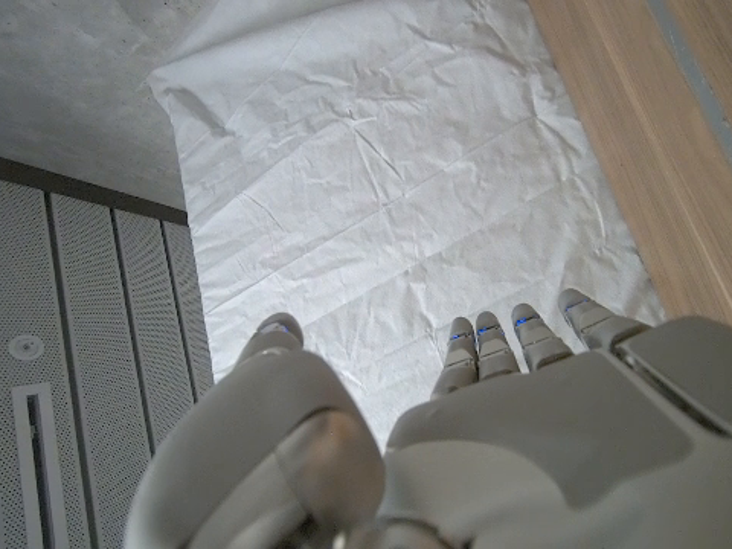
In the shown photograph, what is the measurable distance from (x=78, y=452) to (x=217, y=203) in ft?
2.929

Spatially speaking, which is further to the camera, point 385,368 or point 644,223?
point 385,368

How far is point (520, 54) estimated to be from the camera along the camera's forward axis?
549mm

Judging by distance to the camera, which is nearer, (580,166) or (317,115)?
(580,166)

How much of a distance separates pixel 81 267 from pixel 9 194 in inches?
10.43

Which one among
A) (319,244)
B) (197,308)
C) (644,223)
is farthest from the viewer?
(197,308)

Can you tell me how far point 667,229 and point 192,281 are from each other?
1763 millimetres

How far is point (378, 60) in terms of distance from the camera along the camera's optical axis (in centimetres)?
67.3

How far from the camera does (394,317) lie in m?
0.598

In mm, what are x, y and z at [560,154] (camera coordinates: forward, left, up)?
(512, -311, 175)

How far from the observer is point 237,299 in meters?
0.770

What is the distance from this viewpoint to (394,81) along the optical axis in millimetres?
651

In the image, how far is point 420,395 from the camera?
551 millimetres

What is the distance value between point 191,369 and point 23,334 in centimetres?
51.3

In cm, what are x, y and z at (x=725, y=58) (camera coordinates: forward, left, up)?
(20.5, -24.2, 13.4)

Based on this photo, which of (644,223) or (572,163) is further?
(572,163)

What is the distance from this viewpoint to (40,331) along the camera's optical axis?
1183mm

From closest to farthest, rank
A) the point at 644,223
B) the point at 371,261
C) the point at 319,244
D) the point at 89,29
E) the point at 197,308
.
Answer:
1. the point at 644,223
2. the point at 371,261
3. the point at 319,244
4. the point at 89,29
5. the point at 197,308

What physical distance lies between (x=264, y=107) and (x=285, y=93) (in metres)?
0.061

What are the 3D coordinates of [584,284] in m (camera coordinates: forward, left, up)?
(0.470, -0.330, -0.014)

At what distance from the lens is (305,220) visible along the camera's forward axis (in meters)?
0.714

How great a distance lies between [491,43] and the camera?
56.8 cm

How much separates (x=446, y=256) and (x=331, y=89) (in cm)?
40.7
